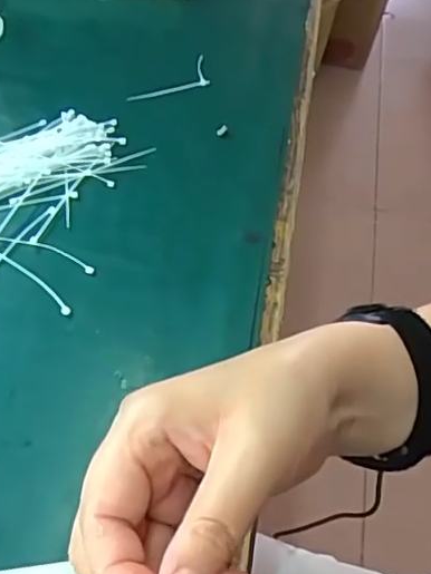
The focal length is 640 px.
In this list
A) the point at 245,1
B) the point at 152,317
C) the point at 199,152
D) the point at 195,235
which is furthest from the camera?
the point at 245,1

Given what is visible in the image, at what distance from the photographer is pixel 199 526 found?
207 mm

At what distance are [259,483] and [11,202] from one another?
294mm

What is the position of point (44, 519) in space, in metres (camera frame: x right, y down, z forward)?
(-0.083, 0.113, 0.312)

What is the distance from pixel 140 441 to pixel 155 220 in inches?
9.13

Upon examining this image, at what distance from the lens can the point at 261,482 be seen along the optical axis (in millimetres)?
215

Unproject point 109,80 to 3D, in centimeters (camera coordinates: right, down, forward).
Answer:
(-8.8, -17.2, 52.4)

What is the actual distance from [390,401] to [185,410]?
98 mm

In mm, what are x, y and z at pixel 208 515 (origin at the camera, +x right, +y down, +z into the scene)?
(-3, 73, 208)

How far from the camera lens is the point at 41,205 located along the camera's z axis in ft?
1.428

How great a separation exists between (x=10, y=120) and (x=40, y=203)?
0.089 m

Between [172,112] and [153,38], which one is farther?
[153,38]

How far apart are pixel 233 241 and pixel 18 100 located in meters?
0.210

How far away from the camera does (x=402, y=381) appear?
0.279 meters

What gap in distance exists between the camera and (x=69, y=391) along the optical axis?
1.159 feet

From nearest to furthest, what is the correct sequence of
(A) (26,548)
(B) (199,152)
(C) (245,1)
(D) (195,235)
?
(A) (26,548) → (D) (195,235) → (B) (199,152) → (C) (245,1)

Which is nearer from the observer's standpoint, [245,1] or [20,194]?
[20,194]

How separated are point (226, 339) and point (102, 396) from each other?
81mm

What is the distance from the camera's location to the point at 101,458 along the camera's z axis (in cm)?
22.3

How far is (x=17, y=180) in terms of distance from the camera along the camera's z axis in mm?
437

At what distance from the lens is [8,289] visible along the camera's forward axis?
390 mm

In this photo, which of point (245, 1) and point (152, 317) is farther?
point (245, 1)

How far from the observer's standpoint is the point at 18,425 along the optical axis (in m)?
0.338
